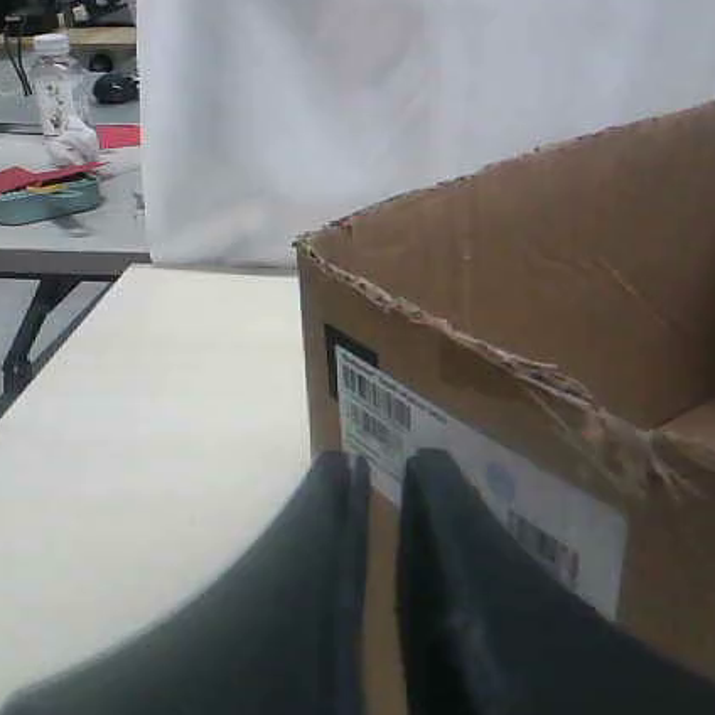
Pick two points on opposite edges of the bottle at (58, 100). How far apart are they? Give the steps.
True size ≈ 6.8 cm
Edge pixels: (38, 105), (87, 93)
Size in the image = √((87 − 38)² + (105 − 93)²) = 50 px
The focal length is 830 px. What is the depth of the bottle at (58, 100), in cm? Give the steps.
Depth = focal length × true size ÷ size in the image = 830 × 6.8 ÷ 50 = 112.9 cm
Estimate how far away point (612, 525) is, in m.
0.17
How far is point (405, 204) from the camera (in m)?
0.28
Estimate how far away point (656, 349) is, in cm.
44.6
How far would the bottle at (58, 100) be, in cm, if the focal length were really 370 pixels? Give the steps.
Depth = focal length × true size ÷ size in the image = 370 × 6.8 ÷ 50 = 50.3 cm
